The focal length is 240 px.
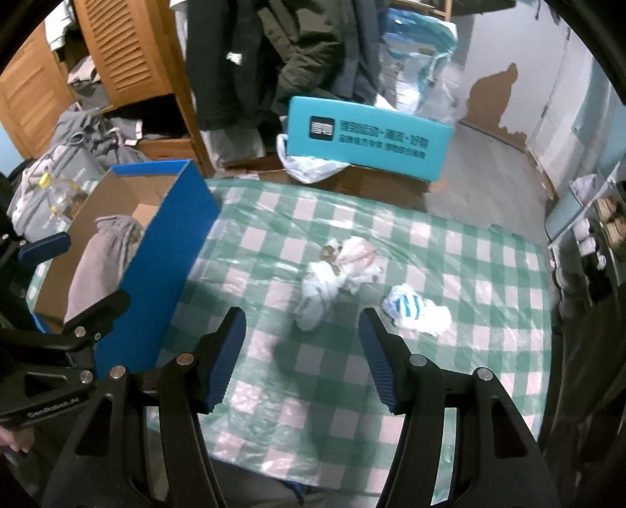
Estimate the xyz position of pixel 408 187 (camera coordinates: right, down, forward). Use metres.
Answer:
(0.254, -0.158, 0.529)

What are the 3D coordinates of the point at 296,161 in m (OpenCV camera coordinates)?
(-0.015, -0.199, 0.503)

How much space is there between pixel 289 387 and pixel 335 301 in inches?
4.88

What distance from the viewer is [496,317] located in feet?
0.873

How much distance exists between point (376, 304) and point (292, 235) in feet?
0.498

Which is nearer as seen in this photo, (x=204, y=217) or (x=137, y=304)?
(x=137, y=304)

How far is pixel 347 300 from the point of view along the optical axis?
1.006 ft

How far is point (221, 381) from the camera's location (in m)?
0.077

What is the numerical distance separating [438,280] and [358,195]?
337 mm

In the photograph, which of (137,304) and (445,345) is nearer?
(137,304)

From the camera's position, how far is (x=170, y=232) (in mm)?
260

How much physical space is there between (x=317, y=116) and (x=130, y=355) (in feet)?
1.659

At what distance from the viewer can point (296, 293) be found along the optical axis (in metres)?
0.310

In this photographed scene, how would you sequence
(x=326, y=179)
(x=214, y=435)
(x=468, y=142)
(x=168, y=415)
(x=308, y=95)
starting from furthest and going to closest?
(x=468, y=142), (x=326, y=179), (x=308, y=95), (x=214, y=435), (x=168, y=415)

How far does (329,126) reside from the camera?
1.442ft

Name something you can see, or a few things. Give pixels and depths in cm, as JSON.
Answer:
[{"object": "teal box", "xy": [367, 137], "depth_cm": 43.8}, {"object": "checked tablecloth", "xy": [450, 250], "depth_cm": 31.7}]

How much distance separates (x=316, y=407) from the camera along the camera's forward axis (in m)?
0.237

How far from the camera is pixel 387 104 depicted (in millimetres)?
417
